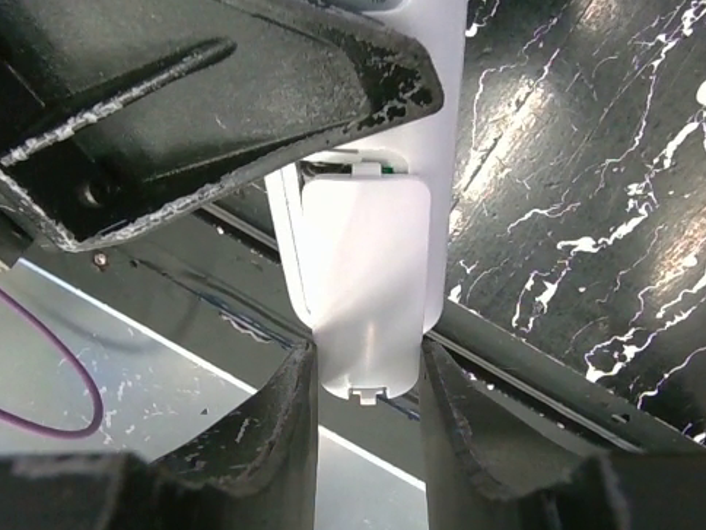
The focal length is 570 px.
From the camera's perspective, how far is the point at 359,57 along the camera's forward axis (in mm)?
95

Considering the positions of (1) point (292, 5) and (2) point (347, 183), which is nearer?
(1) point (292, 5)

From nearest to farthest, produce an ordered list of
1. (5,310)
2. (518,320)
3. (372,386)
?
(372,386) < (518,320) < (5,310)

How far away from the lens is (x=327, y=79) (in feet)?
0.326

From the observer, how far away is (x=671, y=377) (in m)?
0.345

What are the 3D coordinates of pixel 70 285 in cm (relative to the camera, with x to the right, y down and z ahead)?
(-22.1, 1.6, 45.9)

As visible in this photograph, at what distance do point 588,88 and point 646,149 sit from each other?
0.044 metres

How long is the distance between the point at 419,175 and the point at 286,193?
3.0 centimetres

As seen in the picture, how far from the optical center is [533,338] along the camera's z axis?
0.362m

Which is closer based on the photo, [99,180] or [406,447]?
[99,180]

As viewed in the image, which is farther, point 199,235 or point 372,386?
point 199,235

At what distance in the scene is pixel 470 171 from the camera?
1.054 feet

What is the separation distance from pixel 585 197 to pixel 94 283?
36.0 centimetres

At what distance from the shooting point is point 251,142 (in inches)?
4.40

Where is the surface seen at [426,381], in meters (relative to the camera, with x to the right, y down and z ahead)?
(0.016, 0.025, 0.122)

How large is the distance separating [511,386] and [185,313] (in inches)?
9.71

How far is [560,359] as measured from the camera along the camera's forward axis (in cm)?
36.4

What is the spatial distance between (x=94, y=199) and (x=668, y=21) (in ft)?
0.854

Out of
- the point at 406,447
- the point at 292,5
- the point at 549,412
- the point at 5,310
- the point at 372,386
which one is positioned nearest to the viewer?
the point at 292,5

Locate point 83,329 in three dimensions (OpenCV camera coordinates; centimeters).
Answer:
(-22.4, 5.4, 48.5)

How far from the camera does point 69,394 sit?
53.9 centimetres

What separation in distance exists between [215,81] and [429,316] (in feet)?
0.252

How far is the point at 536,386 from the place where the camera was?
0.391 m
